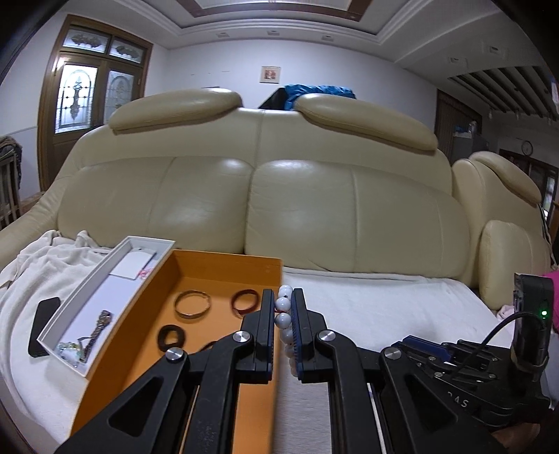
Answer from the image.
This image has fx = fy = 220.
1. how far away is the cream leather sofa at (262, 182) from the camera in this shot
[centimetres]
Estimated at 50.9 cm.
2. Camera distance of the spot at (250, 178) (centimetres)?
52.8 cm.
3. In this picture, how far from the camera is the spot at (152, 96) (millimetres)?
About 528 mm from the camera.
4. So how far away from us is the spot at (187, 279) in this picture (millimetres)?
I'd say 368 mm.
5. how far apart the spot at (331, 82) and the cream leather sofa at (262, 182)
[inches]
It's about 142.9 in.
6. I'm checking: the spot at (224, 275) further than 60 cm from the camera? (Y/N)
N
